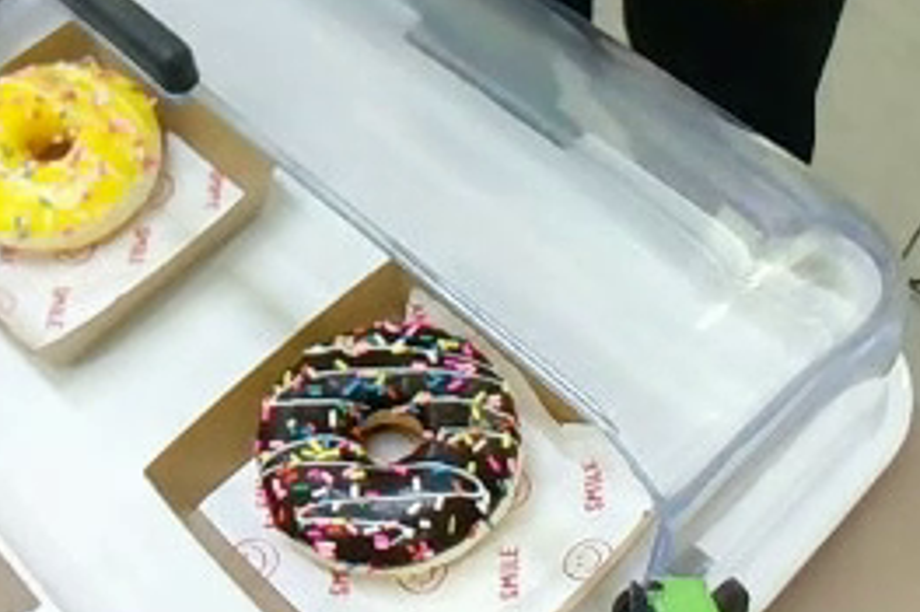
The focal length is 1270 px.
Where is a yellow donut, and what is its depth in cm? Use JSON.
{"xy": [61, 145], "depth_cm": 53.2}
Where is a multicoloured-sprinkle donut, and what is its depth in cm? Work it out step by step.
Location: (411, 379)
Opposite edges: (259, 480), (517, 416)
Size in pixels = √((517 − 259)² + (480 − 416)²) = 266 px
Actual size ≈ 9.0 cm
Distance from the camera = focal length × actual size / size in pixels = 1270 × 9.0 / 266 = 43.0 cm
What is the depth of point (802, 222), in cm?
32.8
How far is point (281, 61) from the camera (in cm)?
35.5
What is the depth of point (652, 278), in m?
0.316
